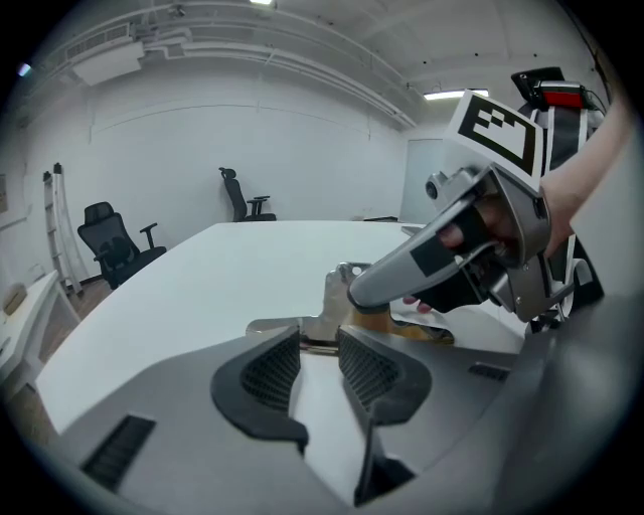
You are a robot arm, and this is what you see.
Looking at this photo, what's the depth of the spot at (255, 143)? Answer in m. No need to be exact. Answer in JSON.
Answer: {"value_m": 1.8}
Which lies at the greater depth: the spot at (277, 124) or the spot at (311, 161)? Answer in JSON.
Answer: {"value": "spot at (311, 161)"}
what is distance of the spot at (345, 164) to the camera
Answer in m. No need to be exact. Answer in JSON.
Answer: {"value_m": 2.8}
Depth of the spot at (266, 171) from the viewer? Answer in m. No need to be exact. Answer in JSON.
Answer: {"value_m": 2.1}
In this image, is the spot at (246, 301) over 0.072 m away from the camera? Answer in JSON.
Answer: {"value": true}
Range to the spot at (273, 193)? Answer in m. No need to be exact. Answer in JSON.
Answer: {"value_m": 2.3}
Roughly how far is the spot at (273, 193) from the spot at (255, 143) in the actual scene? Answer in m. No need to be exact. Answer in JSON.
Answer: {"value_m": 0.8}
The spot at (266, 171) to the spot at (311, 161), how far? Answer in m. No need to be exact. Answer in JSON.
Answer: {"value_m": 0.8}
